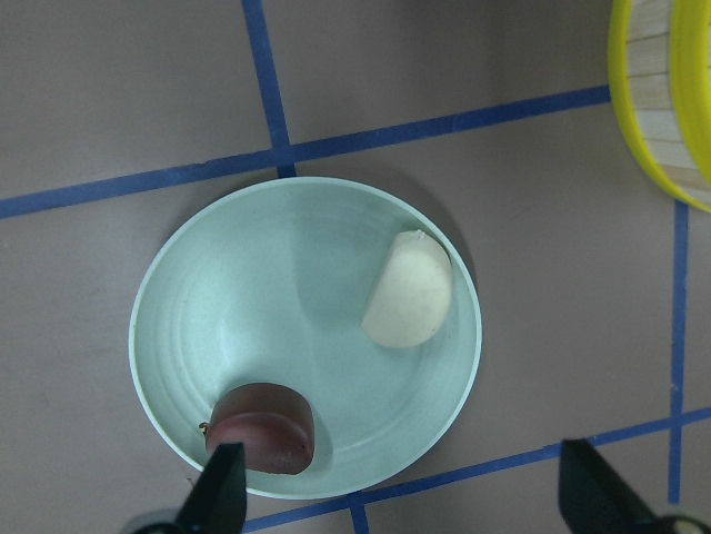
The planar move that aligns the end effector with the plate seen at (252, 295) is 2.9 inches to the left and 1.0 inches up.
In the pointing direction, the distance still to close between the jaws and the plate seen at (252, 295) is 5.7 inches.
